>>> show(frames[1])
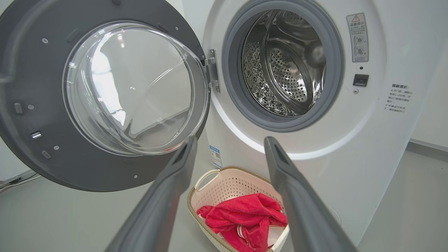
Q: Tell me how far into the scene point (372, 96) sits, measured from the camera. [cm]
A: 29.2 centimetres
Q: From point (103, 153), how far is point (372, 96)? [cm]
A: 51.1 centimetres
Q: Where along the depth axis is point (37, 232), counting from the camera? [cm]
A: 61.5 centimetres
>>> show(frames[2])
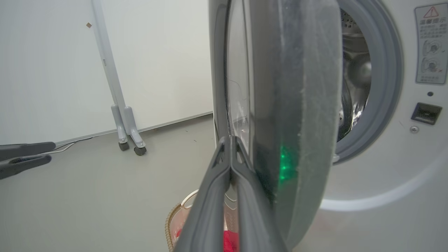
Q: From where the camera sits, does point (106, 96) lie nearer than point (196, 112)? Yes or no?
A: yes
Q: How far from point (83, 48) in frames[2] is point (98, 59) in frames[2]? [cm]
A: 8.0 centimetres
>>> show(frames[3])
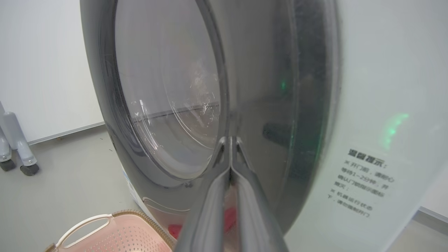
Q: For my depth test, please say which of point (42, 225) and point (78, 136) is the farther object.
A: point (78, 136)
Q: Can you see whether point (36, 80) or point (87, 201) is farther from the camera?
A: point (36, 80)
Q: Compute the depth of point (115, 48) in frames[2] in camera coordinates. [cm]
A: 88.9 centimetres
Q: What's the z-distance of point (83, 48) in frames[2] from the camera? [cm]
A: 86.1 centimetres
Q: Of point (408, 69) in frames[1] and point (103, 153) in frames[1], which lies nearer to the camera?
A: point (408, 69) in frames[1]
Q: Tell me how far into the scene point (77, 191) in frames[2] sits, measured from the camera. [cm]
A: 69.9 centimetres
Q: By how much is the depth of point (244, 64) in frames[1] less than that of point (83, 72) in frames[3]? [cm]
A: 35.5 centimetres
